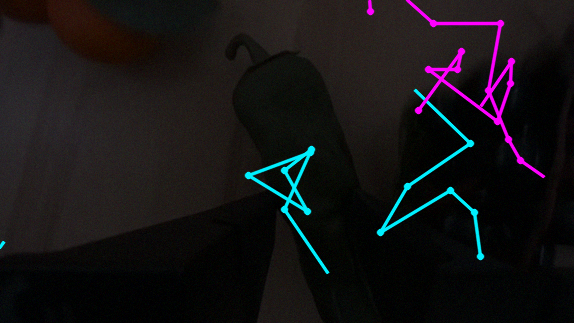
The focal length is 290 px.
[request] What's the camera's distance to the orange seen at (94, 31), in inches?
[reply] 3.9 inches
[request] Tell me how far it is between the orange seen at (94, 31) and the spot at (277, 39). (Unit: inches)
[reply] 2.7 inches
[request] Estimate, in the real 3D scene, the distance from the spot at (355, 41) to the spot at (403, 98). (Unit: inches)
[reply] 1.2 inches
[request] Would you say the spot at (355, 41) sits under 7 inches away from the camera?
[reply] Yes
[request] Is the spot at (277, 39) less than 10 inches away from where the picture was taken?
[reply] Yes
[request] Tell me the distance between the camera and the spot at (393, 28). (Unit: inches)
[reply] 4.8 inches
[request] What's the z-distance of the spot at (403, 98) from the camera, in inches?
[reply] 4.7 inches
